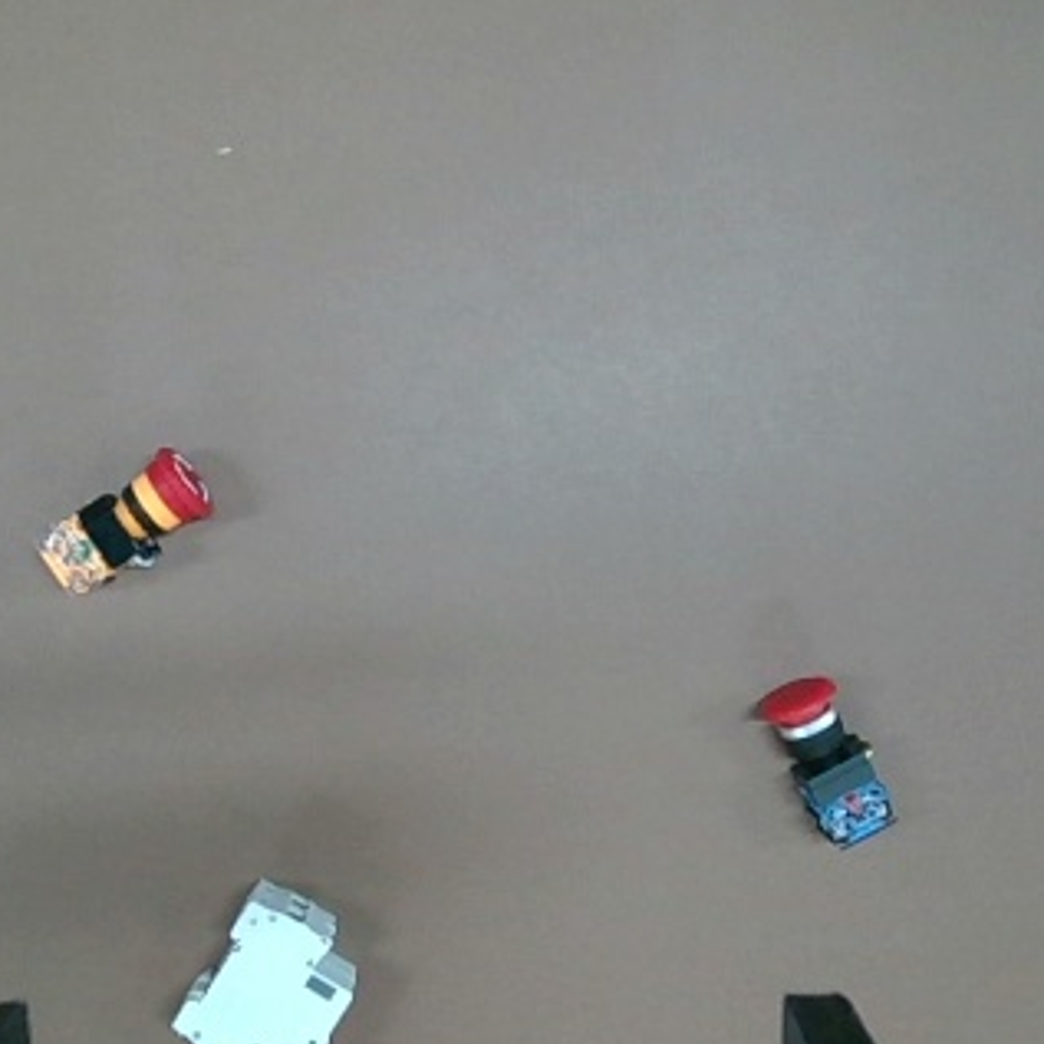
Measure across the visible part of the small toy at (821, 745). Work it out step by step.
Physical span: about 8.4 cm
Edges: (790, 682), (868, 838)
Span in the image = sqrt((868 - 790)^2 + (838 - 682)^2) = 174 px
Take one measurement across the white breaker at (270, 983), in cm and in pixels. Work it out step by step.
Physical span: about 5.9 cm
Edges: (229, 958), (335, 1024)
Span in the image = sqrt((335 - 229)^2 + (1024 - 958)^2) = 125 px
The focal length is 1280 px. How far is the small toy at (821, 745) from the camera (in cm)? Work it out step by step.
Distance from the camera = focal length * physical span / span in the image = 1280 * 8.4 / 174 = 61.8 cm
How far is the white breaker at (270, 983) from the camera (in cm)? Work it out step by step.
Distance from the camera = focal length * physical span / span in the image = 1280 * 5.9 / 125 = 60.4 cm
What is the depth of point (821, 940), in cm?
64.6
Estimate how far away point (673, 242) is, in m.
0.622
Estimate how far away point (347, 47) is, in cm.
61.0
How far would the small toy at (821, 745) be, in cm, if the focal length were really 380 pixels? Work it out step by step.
Distance from the camera = focal length * physical span / span in the image = 380 * 8.4 / 174 = 18.3 cm
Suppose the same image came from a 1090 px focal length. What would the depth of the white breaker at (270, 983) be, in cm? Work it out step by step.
Distance from the camera = focal length * physical span / span in the image = 1090 * 5.9 / 125 = 51.4 cm
